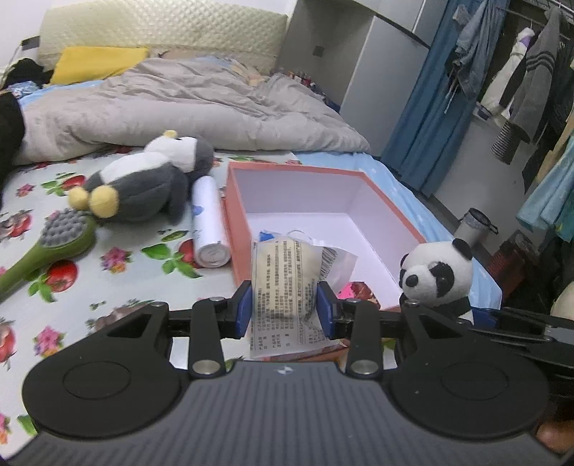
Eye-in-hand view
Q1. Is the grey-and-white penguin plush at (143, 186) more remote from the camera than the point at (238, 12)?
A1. No.

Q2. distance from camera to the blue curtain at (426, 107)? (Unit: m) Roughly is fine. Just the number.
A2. 2.01

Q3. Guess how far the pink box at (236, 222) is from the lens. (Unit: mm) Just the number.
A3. 408

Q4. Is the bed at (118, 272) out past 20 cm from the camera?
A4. Yes.

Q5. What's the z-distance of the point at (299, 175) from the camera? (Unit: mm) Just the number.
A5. 547

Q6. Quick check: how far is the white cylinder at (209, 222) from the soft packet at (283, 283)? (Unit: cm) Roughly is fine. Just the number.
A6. 32

